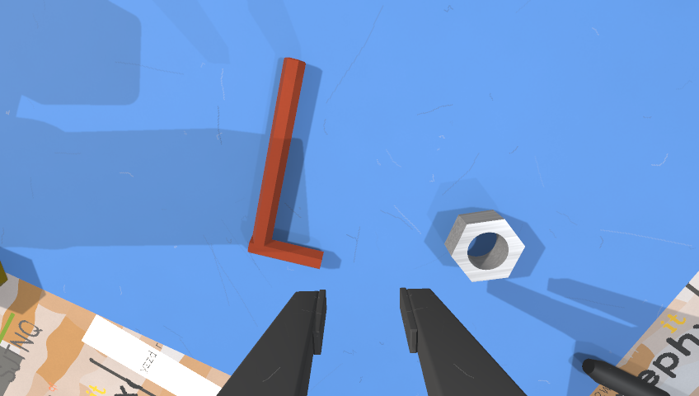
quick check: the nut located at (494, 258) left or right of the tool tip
Right
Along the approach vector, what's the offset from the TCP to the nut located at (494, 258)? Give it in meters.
~0.056 m
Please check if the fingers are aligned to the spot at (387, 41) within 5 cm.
No
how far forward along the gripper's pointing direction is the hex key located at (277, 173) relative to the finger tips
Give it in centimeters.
~5.9 cm
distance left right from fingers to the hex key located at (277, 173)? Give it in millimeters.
34 mm to the left
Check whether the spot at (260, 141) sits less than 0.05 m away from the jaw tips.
No
